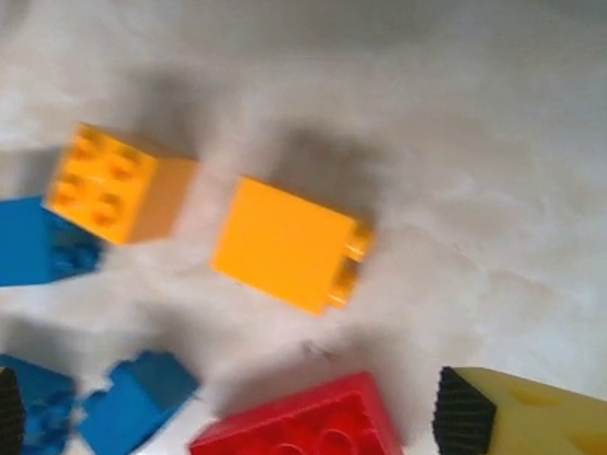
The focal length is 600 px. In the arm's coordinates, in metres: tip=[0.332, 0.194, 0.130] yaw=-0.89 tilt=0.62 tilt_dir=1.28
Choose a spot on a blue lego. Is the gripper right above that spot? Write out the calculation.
Blue lego: pixel (151, 389)
Where the gripper would land: (341, 303)
Offset right in the picture ~ -0.063 m
Offset up in the picture ~ -0.031 m
Picture right, in the arm's axes = (cos(yaw), sin(yaw)) = (cos(-0.89), sin(-0.89)) = (0.629, -0.777)
Picture up, in the arm's axes = (-sin(yaw), cos(yaw)) = (0.777, 0.629)
Move = offset right * picture right + offset up * picture up = -0.063 * (0.629, -0.777) + (-0.031) * (0.777, 0.629) = (-0.064, 0.029) m
Goal = tip + move = (0.332, 0.194) + (-0.064, 0.029) = (0.268, 0.223) m
Length of the move = sqrt((-0.064)**2 + 0.029**2) = 0.070 m
Lined up (within 0.02 m)? 0.070 >= 0.02, so no
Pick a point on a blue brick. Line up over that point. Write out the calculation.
Blue brick: pixel (47, 389)
Where the gripper would land: (341, 303)
Offset right in the picture ~ -0.115 m
Offset up in the picture ~ -0.041 m
Picture right, in the arm's axes = (cos(yaw), sin(yaw)) = (cos(-0.89), sin(-0.89)) = (0.629, -0.777)
Picture up, in the arm's axes = (-sin(yaw), cos(yaw)) = (0.777, 0.629)
Move = offset right * picture right + offset up * picture up = -0.115 * (0.629, -0.777) + (-0.041) * (0.777, 0.629) = (-0.104, 0.064) m
Goal = tip + move = (0.332, 0.194) + (-0.104, 0.064) = (0.228, 0.258) m
Length of the move = sqrt((-0.104)**2 + 0.064**2) = 0.122 m
Lined up before moving (within 0.02 m)? 0.122 >= 0.02, so no
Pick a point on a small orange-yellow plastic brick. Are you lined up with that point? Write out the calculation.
Small orange-yellow plastic brick: pixel (121, 185)
Where the gripper would land: (341, 303)
Offset right in the picture ~ -0.068 m
Offset up in the picture ~ 0.037 m
Picture right, in the arm's axes = (cos(yaw), sin(yaw)) = (cos(-0.89), sin(-0.89)) = (0.629, -0.777)
Picture up, in the arm's axes = (-sin(yaw), cos(yaw)) = (0.777, 0.629)
Move = offset right * picture right + offset up * picture up = -0.068 * (0.629, -0.777) + 0.037 * (0.777, 0.629) = (-0.014, 0.076) m
Goal = tip + move = (0.332, 0.194) + (-0.014, 0.076) = (0.318, 0.270) m
Length of the move = sqrt((-0.014)**2 + 0.076**2) = 0.077 m
Lined up (within 0.02 m)? 0.077 >= 0.02, so no
